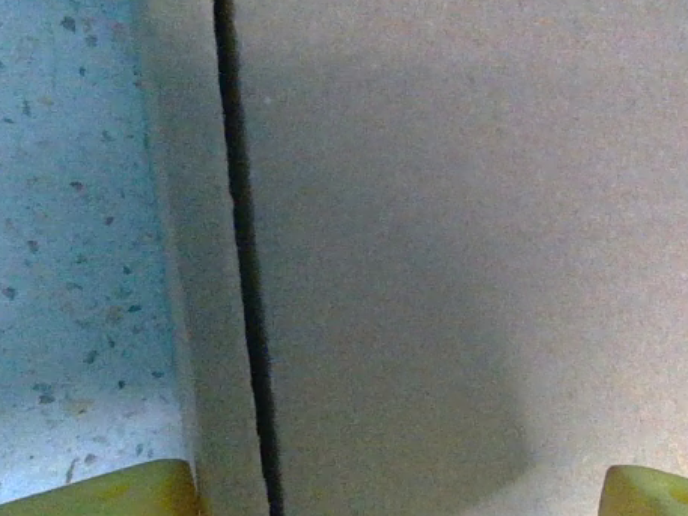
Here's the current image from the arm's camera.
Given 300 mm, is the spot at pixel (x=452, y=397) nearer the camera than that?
Yes

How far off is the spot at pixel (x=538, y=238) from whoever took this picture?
The camera is 156 mm from the spot at pixel (x=538, y=238).

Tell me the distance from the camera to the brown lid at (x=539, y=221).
I'd say 156 mm.

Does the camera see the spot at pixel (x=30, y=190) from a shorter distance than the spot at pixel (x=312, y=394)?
Yes

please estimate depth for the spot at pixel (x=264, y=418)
Estimated at 133 mm.

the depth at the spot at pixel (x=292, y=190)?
The spot at pixel (x=292, y=190) sits about 132 mm away.

